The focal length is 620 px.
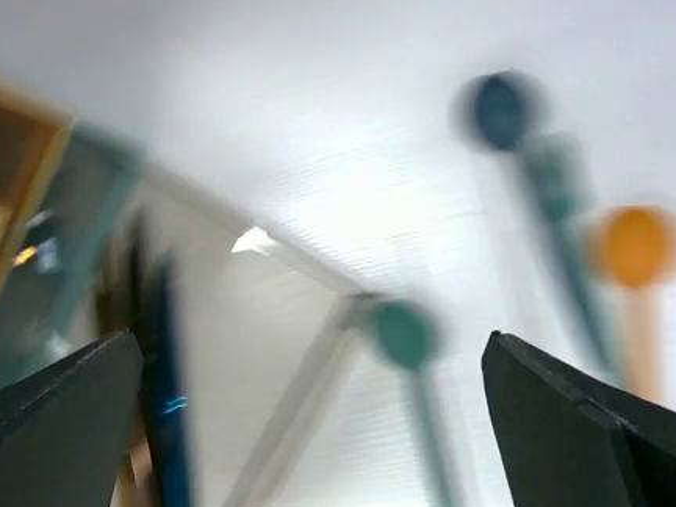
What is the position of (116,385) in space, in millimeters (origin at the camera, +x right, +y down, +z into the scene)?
(-49, 29, 133)

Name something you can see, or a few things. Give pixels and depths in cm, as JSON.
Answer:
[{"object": "teal spoon", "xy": [404, 334], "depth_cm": 37.6}, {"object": "blue spoon", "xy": [496, 107], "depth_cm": 37.3}, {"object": "orange spoon", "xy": [629, 244], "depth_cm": 34.1}]

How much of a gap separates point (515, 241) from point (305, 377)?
15.4cm

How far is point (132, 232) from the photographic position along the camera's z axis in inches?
17.66

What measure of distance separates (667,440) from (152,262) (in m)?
0.401

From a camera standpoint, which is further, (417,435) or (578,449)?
(417,435)

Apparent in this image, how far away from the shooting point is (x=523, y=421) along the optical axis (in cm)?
12.3

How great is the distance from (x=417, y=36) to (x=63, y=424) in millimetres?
350

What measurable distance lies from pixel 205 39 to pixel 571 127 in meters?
0.260

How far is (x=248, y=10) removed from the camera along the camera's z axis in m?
0.438

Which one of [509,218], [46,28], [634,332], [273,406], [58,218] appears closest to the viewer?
[634,332]

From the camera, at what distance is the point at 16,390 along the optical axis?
0.332 ft

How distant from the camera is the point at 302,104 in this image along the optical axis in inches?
16.37

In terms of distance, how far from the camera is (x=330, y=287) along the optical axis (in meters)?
0.396

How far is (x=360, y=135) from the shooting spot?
40.0 cm

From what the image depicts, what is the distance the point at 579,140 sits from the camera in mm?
357

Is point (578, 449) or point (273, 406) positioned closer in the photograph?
point (578, 449)

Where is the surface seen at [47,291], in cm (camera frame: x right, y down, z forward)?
(-21.7, 2.9, 44.8)
